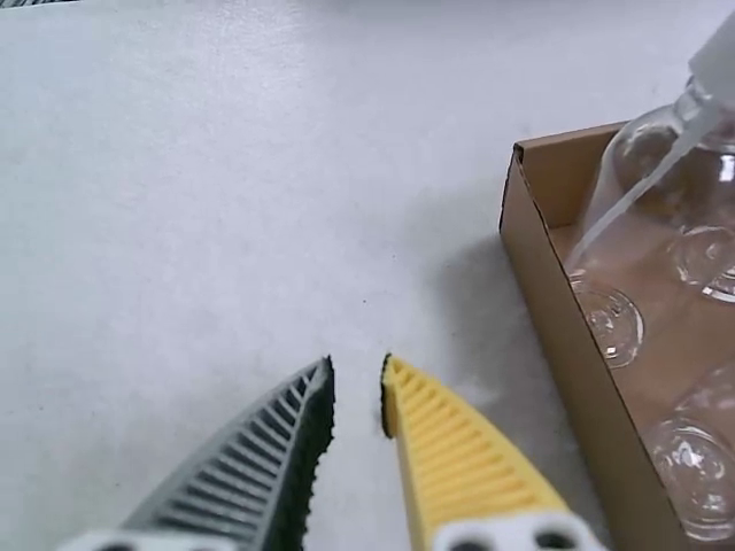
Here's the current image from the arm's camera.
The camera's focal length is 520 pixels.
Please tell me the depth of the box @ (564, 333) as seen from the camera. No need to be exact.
Around 17 cm.
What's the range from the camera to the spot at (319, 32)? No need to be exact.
Around 32 cm.
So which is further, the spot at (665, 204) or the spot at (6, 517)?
The spot at (6, 517).
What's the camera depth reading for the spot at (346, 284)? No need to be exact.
Around 22 cm.
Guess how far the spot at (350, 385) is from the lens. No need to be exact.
Around 20 cm.
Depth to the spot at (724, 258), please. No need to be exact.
Around 21 cm.
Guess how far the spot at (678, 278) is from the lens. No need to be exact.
Around 20 cm.
